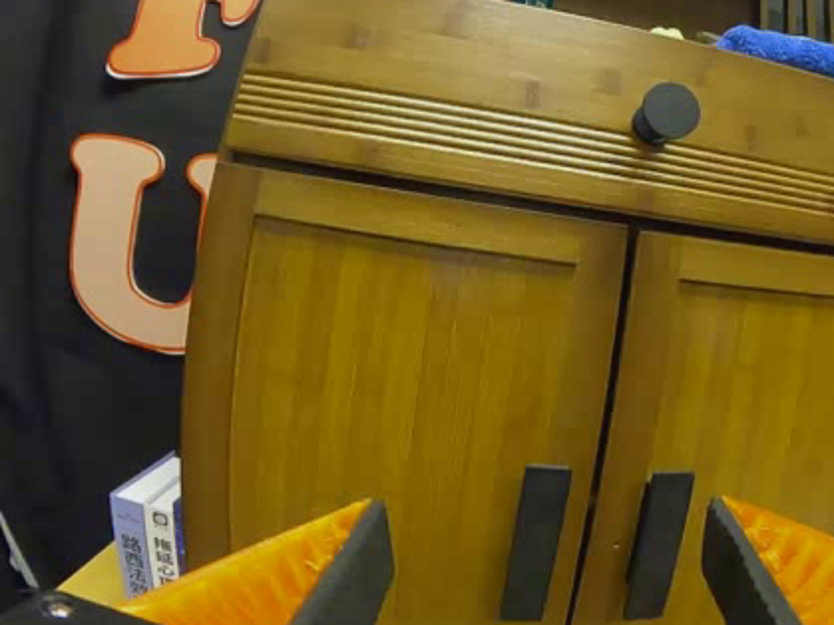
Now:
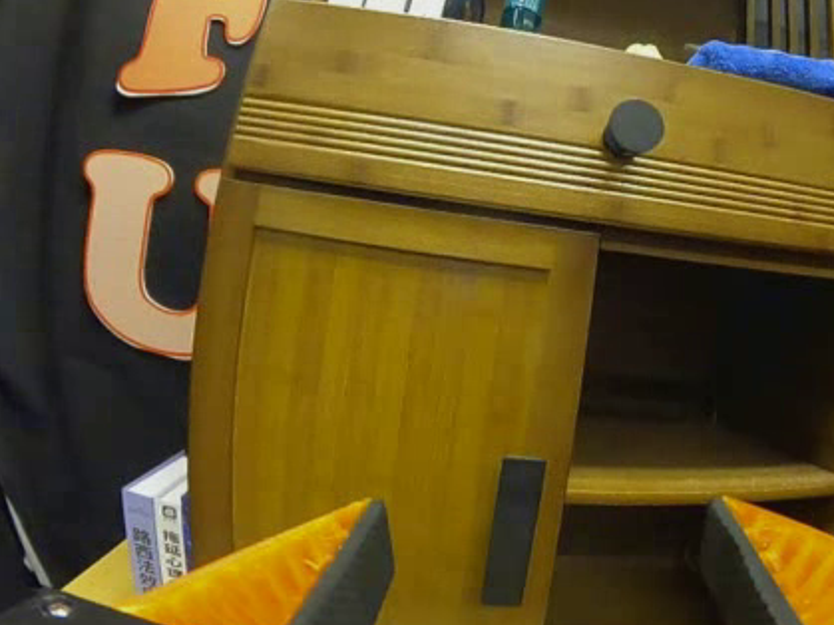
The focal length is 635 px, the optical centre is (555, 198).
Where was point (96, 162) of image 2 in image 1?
[84, 147]
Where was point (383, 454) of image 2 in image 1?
[393, 459]
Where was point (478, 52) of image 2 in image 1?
[498, 29]
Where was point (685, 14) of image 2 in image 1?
[696, 3]
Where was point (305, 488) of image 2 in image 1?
[309, 495]
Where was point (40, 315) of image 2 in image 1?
[25, 307]
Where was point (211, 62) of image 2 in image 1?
[207, 43]
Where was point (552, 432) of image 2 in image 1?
[576, 438]
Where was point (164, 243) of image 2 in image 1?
[154, 233]
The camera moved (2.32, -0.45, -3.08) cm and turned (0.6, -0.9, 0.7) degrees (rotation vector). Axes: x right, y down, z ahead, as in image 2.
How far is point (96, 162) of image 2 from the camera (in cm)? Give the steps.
In image 1: (84, 147)
Lens distortion: too large to triangulate
Depth ≈ 75.7 cm
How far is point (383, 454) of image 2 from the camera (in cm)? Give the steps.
In image 1: (393, 459)
Lens distortion: too large to triangulate
Depth ≈ 39.5 cm
